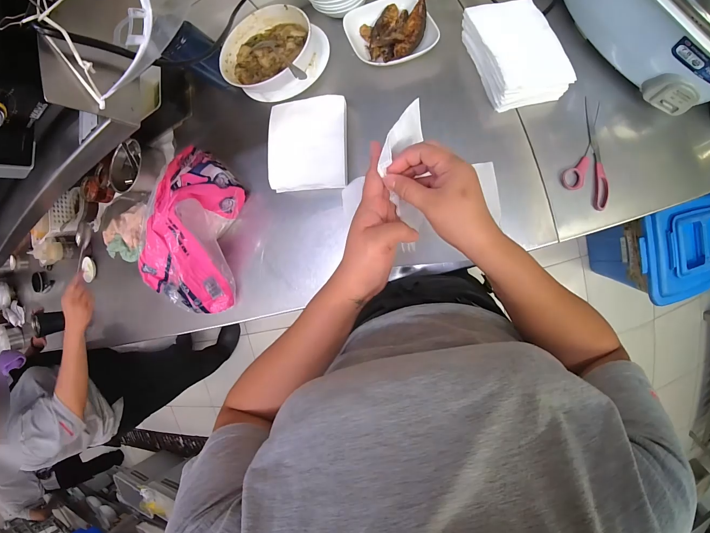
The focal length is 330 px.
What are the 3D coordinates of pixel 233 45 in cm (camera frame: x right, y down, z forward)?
(-23.0, -43.4, 50.9)

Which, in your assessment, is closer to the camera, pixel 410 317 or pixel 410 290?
pixel 410 317

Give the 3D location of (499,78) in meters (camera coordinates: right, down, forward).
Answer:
(0.214, -0.268, 0.389)

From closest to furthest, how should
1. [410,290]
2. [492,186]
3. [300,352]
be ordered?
[300,352]
[410,290]
[492,186]

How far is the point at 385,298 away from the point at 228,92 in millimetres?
556

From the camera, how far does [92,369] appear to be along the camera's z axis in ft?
4.34

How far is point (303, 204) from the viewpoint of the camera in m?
0.56

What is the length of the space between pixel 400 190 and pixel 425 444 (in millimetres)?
227

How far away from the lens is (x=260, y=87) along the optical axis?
53.8 centimetres

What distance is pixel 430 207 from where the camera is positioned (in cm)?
29.8

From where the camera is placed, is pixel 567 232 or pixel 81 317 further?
pixel 81 317

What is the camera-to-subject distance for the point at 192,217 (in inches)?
19.98

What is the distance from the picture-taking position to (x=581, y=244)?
1170mm

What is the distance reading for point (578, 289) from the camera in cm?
124.6

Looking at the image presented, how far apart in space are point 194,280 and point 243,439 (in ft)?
1.19

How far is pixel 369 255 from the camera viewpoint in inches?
12.01

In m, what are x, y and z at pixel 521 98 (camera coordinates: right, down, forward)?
(0.264, -0.258, 0.420)

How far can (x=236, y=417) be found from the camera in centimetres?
32.1

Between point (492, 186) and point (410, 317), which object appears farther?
point (492, 186)

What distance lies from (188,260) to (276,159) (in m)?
0.23

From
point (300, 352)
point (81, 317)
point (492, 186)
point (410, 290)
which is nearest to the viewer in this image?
point (300, 352)

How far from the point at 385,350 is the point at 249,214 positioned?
39.9 centimetres

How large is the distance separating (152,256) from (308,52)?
1.595 ft
